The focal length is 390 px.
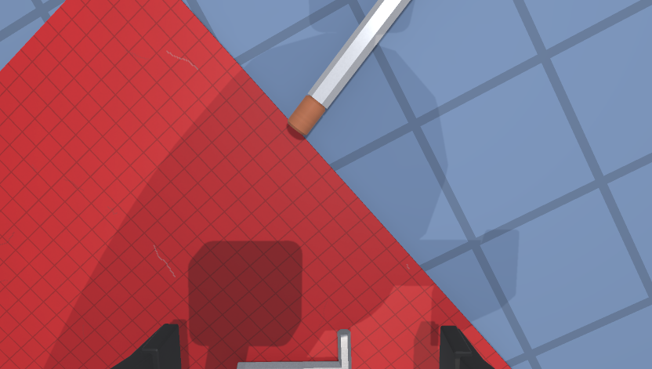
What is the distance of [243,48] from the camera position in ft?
0.539

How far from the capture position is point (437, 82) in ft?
0.535

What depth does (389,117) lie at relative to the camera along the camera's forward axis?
166 mm

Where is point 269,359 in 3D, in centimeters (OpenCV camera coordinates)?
(-2.6, 8.0, 18.1)

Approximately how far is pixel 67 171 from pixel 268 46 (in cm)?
10.4

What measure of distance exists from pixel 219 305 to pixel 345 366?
0.206ft

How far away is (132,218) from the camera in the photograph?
0.174m

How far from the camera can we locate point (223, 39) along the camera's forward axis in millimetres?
164

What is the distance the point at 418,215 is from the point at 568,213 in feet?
0.208

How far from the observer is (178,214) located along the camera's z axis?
0.568 ft

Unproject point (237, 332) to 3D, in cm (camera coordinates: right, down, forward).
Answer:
(-4.1, 6.8, 18.0)

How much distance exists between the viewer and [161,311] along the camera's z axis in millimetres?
180

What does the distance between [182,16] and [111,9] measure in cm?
3.0

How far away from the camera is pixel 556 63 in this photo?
160 millimetres
